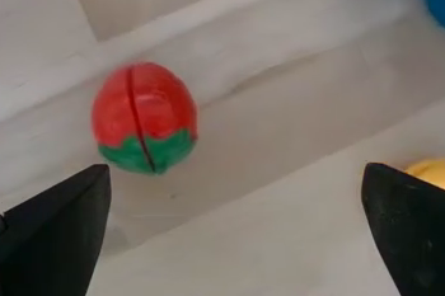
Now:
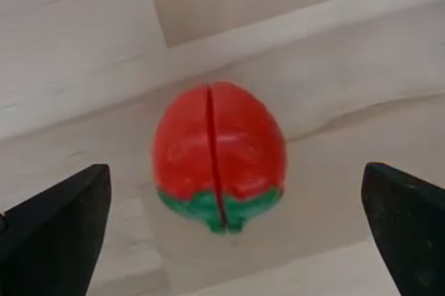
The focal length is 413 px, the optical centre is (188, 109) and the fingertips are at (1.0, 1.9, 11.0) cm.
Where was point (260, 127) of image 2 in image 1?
[171, 90]
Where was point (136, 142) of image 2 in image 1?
[82, 120]
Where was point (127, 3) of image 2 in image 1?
[63, 11]
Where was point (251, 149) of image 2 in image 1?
[163, 103]
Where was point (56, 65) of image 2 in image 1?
[12, 66]
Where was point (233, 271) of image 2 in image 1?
[174, 219]
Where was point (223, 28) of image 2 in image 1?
[141, 22]
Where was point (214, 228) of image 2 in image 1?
[145, 170]
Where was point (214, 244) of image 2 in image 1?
[155, 198]
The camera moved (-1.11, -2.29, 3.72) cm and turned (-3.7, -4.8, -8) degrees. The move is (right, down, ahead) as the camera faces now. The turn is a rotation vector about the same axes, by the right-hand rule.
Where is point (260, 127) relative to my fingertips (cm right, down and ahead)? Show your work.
In image 1: (171, 90)
Lens distortion: small
Without the rotation = (171, 90) rotated by (3.7, 4.8, 8) degrees = (210, 63)
Shift in y = 63 − 127 = -64 px
Pixels from centre = 63 − 109 = -46 px
Depth = (focal length × move down − pixels from centre × move ahead) ÷ shift = (413 × (-2.29) − (-46) × 3.72) ÷ (-64) = (-945.77 − (-171.12)) ÷ (-64) = -774.65 ÷ (-64) = 12.1 cm
Right of the camera = (x − centre x) × depth ÷ focal length = (260 − 188) × 12.1 ÷ 413 = 2.1 cm
Down from the camera = (y − centre y) × depth ÷ focal length = (127 − 109) × 12.1 ÷ 413 = 0.5 cm
Offset = (right, down, depth) − fingertips = (2.1, 0.5, 12.1) − (1.0, 1.9, 11.0) = (1.1, -1.4, 1.1) cm
Between the fingers? no
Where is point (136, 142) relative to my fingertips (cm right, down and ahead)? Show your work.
In image 1: (82, 120)
Lens distortion: small
Without the rotation = (82, 120) rotated by (3.7, 4.8, 8) degrees = (119, 81)
Shift in y = 81 − 142 = -61 px
Pixels from centre = 81 − 109 = -28 px
Depth = (focal length × move down − pixels from centre × move ahead) ÷ shift = (413 × (-2.29) − (-28) × 3.72) ÷ (-61) = (-945.77 − (-104.16)) ÷ (-61) = -841.61 ÷ (-61) = 13.8 cm
Right of the camera = (x − centre x) × depth ÷ focal length = (136 − 188) × 13.8 ÷ 413 = -1.7 cm
Down from the camera = (y − centre y) × depth ÷ focal length = (142 − 109) × 13.8 ÷ 413 = 1.1 cm
Offset = (right, down, depth) − fingertips = (-1.7, 1.1, 13.8) − (1.0, 1.9, 11.0) = (-2.7, -0.8, 2.8) cm
Between the fingers? no
